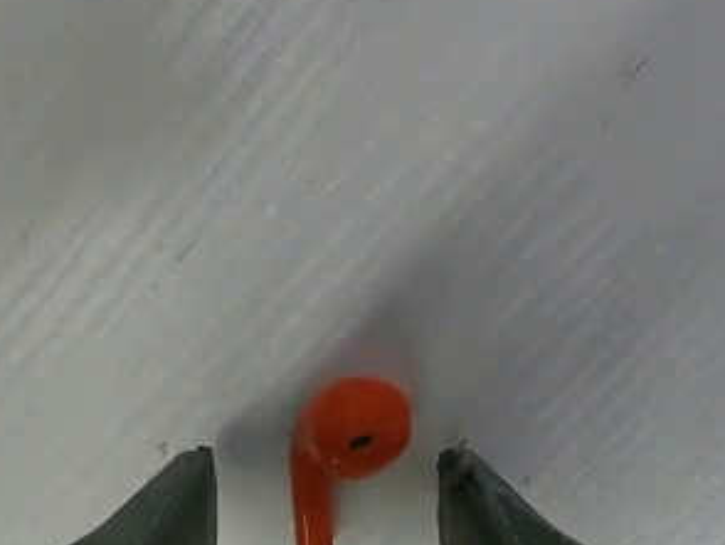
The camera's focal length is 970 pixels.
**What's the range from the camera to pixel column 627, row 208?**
Roughly 138 mm

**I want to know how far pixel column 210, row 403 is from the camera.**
Roughly 151 mm

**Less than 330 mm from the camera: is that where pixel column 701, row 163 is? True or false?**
True

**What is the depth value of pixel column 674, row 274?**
Roughly 140 mm

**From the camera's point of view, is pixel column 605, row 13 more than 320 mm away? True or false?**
False

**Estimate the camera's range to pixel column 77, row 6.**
Roughly 139 mm

